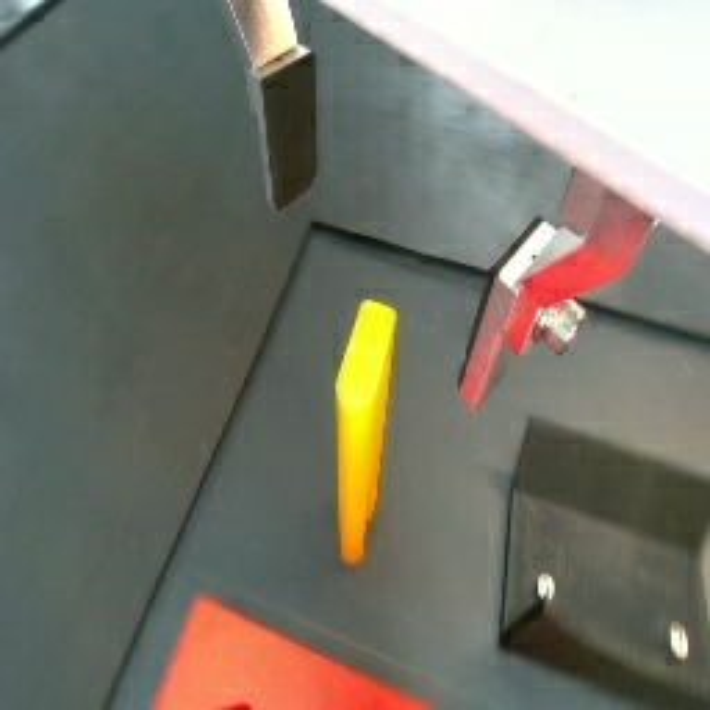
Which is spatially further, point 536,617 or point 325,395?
point 325,395

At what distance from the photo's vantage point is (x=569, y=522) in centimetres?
28.7

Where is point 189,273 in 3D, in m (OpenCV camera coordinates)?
(-0.113, -0.046, 0.313)

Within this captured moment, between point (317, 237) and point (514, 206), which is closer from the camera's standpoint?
point (514, 206)

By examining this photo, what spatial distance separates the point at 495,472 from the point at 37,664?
285mm

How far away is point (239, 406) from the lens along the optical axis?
334 mm

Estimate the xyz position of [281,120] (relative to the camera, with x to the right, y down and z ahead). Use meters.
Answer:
(-0.019, -0.053, 0.128)

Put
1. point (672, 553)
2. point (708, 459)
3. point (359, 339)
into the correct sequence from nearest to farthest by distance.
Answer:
point (359, 339) → point (672, 553) → point (708, 459)

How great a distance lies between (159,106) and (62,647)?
26.6 cm

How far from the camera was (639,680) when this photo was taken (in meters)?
0.216

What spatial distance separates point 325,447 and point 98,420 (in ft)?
0.485

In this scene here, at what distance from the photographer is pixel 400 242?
0.396m

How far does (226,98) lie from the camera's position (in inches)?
14.05

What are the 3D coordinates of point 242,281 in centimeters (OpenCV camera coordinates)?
(-8.3, -4.6, 34.6)

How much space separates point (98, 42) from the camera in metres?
0.286

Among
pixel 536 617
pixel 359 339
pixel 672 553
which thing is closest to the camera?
pixel 359 339

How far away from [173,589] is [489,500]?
214mm

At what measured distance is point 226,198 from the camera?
1.131ft

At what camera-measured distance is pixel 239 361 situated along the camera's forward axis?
0.334m

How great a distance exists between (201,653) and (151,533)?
0.263 feet

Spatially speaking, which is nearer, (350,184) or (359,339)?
(359,339)

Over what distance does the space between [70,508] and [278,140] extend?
206 millimetres

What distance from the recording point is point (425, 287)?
0.389 metres
